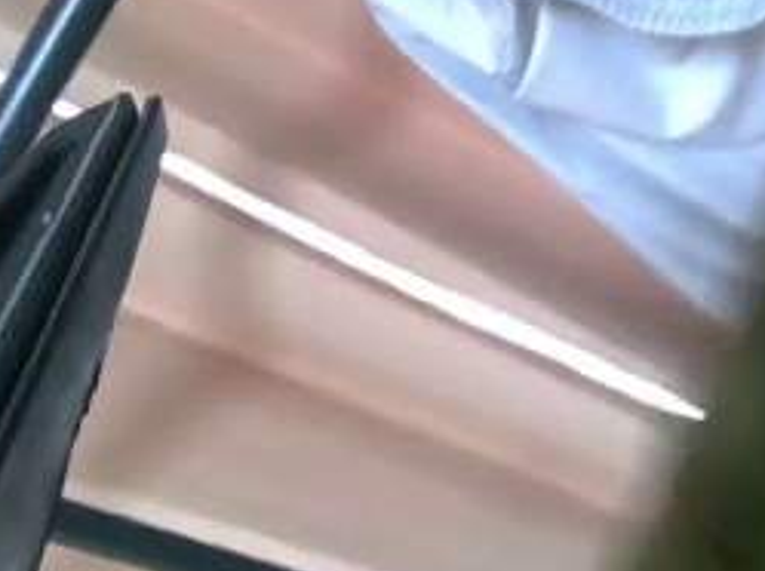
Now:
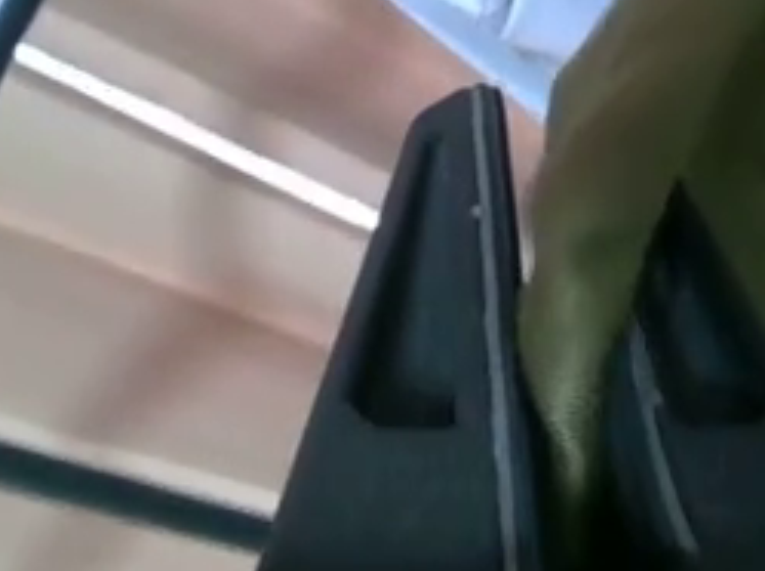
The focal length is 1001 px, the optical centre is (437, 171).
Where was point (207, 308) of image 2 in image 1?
[221, 356]
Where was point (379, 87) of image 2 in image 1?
[395, 140]
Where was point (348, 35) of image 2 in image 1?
[365, 88]
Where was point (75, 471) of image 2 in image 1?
[91, 518]
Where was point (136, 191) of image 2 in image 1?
[153, 238]
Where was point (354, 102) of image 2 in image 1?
[370, 155]
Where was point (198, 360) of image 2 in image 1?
[207, 406]
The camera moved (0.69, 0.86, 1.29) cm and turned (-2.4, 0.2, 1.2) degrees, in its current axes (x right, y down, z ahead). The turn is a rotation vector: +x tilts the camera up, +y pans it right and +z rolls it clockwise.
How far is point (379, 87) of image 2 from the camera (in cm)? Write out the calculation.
Match in image 1: (395, 140)
Lens distortion: small
Without the rotation = (395, 140) rotated by (2.4, -0.2, -1.2) degrees = (390, 99)
Disparity in y = 99 − 87 = 12 px
Pixels from centre = 99 − 171 = -72 px
Depth = (focal length × move down − pixels from centre × move ahead) / disparity = (1001 × 0.86 − (-72) × 1.29) / 12 = (860.86 − (-92.88)) / 12 = 953.74 / 12 = 79.5 cm
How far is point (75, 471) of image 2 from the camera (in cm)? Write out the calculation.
Match in image 1: (91, 518)
Lens distortion: small
Without the rotation = (91, 518) rotated by (2.4, -0.2, -1.2) degrees = (99, 479)
Disparity in x = 99 − 75 = 24 px
Pixels from centre = 99 − 437 = -338 px
Depth = (focal length × move right − pixels from centre × move ahead) / disparity = (1001 × 0.69 − (-338) × 1.29) / 24 = (690.69 − (-436.02)) / 24 = 1126.71 / 24 = 46.9 cm
